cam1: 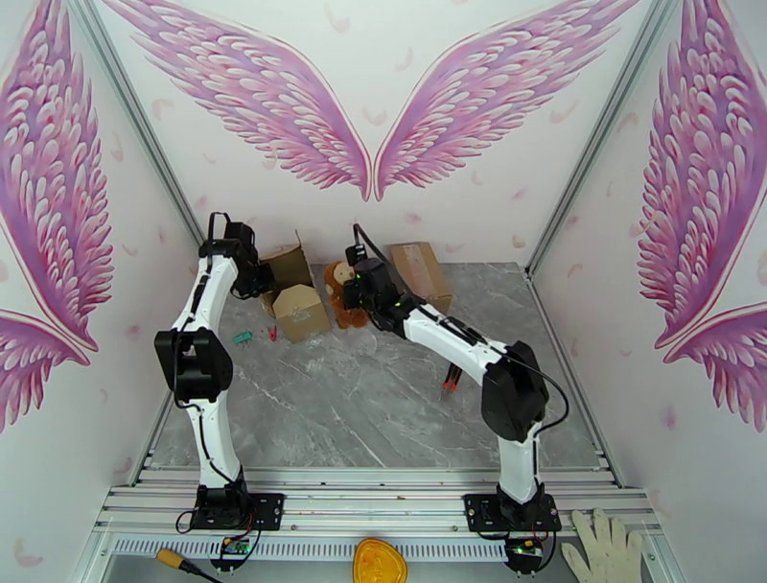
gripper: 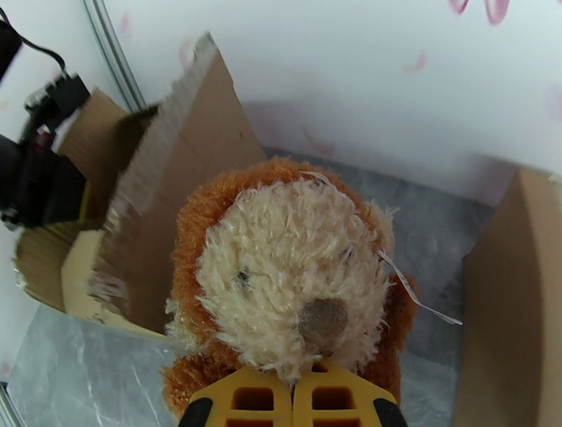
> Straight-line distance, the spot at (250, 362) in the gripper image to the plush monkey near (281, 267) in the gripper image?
2.9 cm.
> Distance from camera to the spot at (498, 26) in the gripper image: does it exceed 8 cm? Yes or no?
Yes.
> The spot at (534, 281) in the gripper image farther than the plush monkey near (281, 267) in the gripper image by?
7.0 cm.
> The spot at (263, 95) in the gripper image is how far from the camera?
41.5 cm.
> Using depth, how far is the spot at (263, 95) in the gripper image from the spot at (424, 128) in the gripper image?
23.6 cm.
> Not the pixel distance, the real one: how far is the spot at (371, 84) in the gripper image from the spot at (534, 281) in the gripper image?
28.4 cm.
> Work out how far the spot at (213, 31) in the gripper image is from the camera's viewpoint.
35.0 cm.
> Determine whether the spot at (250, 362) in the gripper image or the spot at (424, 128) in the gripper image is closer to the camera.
The spot at (250, 362) in the gripper image.
